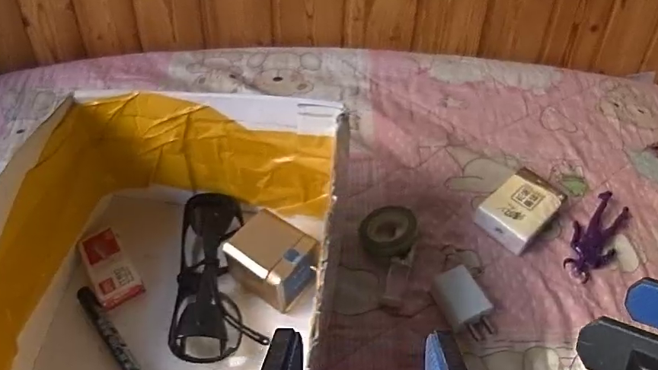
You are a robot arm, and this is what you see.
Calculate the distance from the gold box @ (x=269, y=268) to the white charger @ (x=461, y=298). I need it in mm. 133
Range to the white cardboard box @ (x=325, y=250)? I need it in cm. 21.4
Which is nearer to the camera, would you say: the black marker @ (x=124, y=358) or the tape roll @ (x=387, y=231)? black marker
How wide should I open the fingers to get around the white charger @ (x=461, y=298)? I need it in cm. 3.3
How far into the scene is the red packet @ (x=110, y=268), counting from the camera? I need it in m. 0.315
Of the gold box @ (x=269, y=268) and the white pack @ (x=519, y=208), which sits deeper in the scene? white pack
